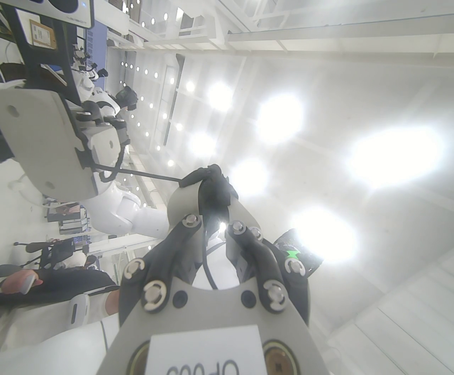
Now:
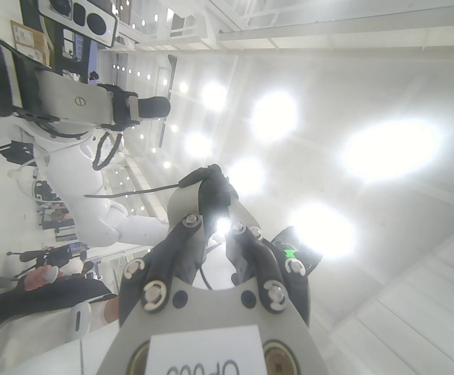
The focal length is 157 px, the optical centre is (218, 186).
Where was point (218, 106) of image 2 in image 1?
[224, 106]
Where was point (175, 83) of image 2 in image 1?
[182, 82]
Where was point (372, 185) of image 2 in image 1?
[376, 191]
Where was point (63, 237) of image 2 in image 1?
[67, 230]
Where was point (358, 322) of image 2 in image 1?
[357, 329]
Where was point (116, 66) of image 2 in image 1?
[124, 64]
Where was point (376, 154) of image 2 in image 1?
[382, 160]
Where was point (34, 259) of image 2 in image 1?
[40, 250]
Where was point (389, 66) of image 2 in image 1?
[398, 71]
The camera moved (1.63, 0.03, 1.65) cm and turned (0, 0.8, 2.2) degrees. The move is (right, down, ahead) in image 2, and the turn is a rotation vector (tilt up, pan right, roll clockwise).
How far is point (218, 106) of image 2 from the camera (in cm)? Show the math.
Same point in image 1: (224, 106)
Lens distortion: small
Without the rotation = (224, 106) rotated by (0, -0.8, -2.2) degrees = (219, 106)
Disparity in x = 219 − 218 = 1 px, too small to triangulate
Depth by eye ≈ 477.9 cm
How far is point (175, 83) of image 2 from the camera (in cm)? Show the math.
Same point in image 1: (182, 82)
Lens distortion: small
Without the rotation = (182, 82) rotated by (0, -0.8, -2.2) degrees = (176, 83)
Disparity in x = 176 − 175 = 1 px, too small to triangulate
Depth by eye ≈ 520.9 cm
